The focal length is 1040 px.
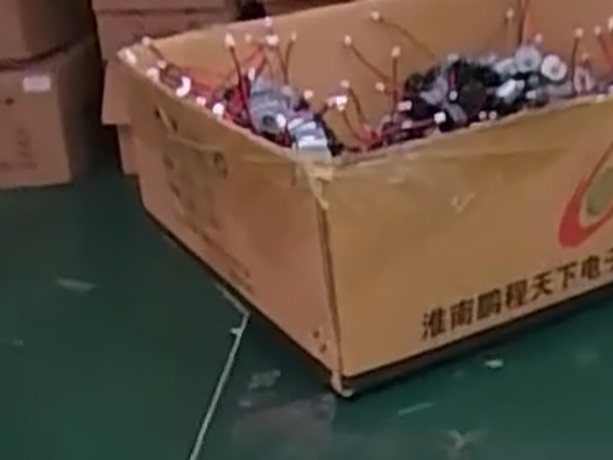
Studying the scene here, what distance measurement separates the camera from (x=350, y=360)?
0.50m

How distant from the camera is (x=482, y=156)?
1.617ft

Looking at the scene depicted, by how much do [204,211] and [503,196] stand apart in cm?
17.7

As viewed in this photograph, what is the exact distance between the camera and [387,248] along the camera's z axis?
0.48 meters

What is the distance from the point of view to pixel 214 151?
54.6 cm

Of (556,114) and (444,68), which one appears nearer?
(556,114)

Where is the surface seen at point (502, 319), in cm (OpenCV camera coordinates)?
(10.1, 4.6, 53.5)

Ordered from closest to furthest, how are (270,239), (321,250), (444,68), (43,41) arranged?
(321,250) → (270,239) → (444,68) → (43,41)

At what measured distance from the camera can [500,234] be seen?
0.52 m

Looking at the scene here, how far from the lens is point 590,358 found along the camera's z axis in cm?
52.1

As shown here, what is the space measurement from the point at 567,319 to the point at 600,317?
1.8cm

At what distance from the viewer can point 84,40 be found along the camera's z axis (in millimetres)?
2855

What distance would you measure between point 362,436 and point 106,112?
246.2 cm

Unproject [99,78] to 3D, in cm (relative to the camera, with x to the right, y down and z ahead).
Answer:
(-56.3, -41.4, 283.2)

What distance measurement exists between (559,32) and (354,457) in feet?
1.58

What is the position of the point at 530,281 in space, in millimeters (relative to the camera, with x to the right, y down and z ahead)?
(116, 27, 536)

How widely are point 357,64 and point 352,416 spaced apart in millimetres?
354

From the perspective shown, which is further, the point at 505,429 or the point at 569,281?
the point at 569,281

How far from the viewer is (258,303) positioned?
567mm

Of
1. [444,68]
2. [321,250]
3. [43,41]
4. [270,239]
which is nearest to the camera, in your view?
[321,250]

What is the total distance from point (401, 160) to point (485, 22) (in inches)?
16.48

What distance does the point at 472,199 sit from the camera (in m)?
0.51
